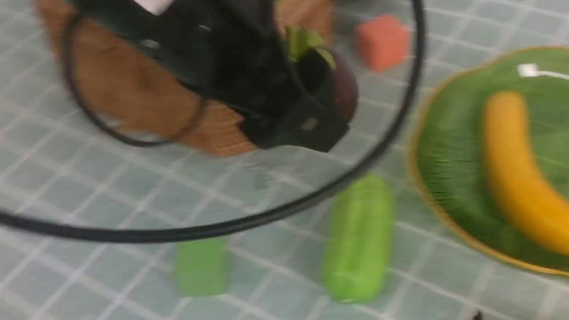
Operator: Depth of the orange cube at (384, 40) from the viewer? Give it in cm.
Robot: 66.6
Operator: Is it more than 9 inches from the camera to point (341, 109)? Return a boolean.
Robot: true
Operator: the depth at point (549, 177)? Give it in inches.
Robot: 22.1
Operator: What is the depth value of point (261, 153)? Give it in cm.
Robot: 62.0
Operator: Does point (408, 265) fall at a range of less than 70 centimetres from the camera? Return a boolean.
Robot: true
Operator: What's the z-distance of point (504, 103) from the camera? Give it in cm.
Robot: 56.4
